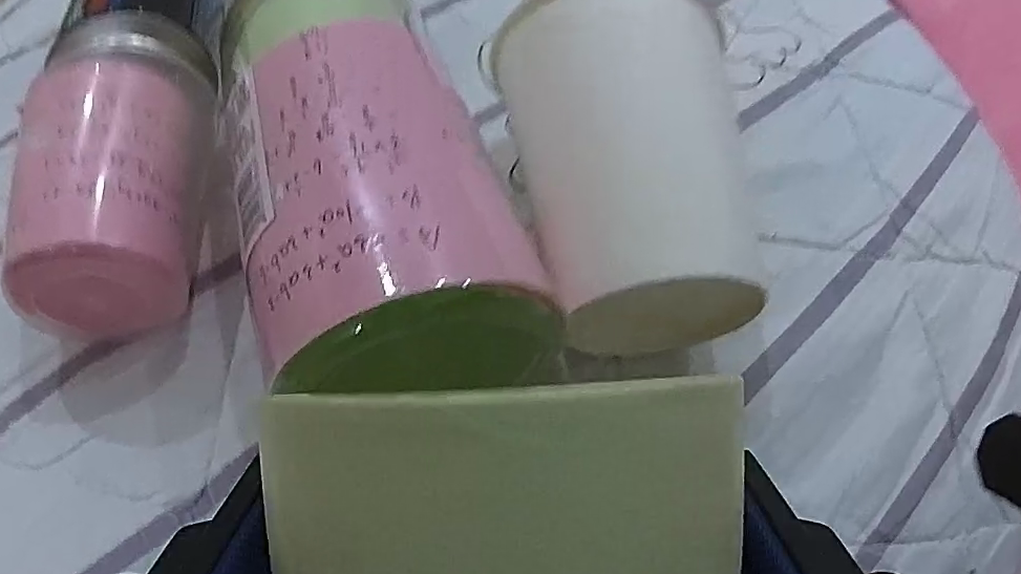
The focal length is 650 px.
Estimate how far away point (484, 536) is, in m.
0.081
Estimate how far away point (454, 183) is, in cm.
13.2
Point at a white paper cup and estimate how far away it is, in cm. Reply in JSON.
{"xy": [604, 65], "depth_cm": 15.0}
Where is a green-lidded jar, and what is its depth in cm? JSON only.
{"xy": [395, 269], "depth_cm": 11.6}
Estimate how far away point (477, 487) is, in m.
0.082
